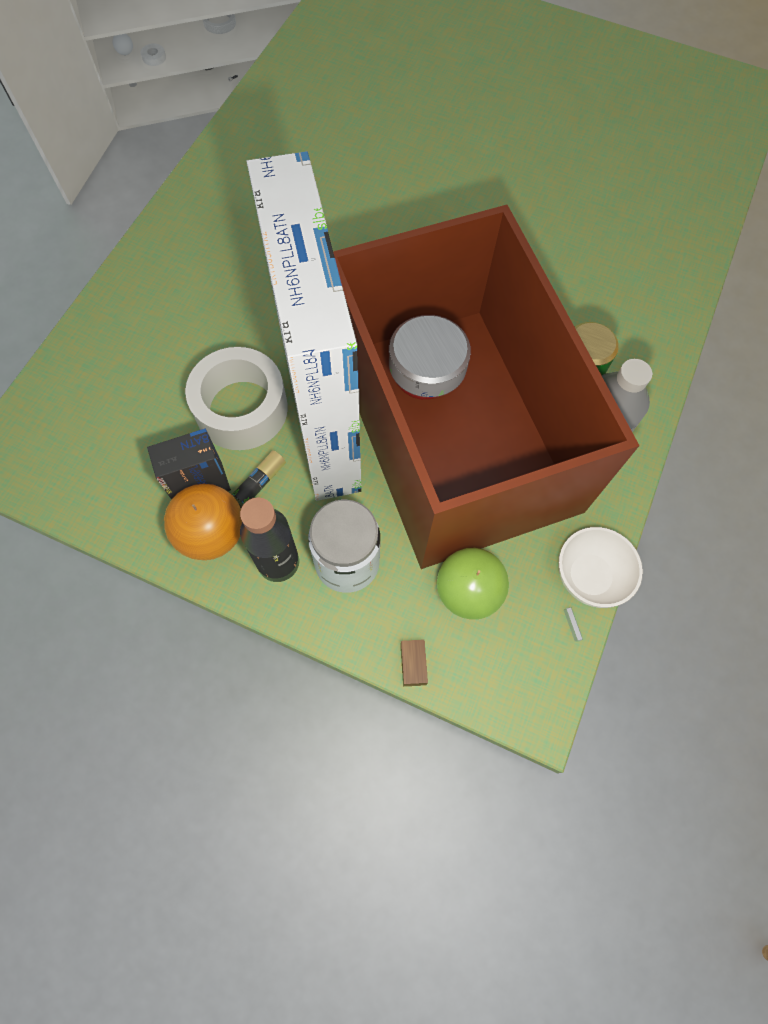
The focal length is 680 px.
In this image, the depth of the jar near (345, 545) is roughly 64.6 cm.
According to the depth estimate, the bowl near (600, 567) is 74.9 cm from the camera.
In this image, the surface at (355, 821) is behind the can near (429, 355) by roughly 73.4 cm.
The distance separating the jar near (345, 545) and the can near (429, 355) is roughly 21.9 cm.
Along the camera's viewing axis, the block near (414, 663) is 69.0 cm out.
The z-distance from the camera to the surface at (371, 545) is 64.6 cm.
